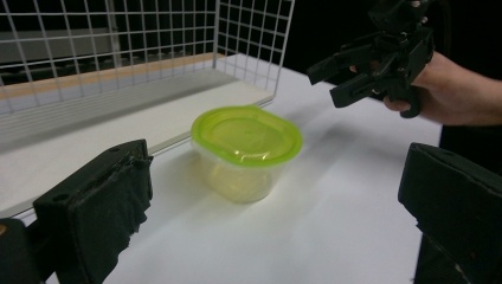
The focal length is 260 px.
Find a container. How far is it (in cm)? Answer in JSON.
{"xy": [246, 141], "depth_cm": 24.5}
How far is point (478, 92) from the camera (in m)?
0.292
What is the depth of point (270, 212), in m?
0.251
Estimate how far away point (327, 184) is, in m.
0.299
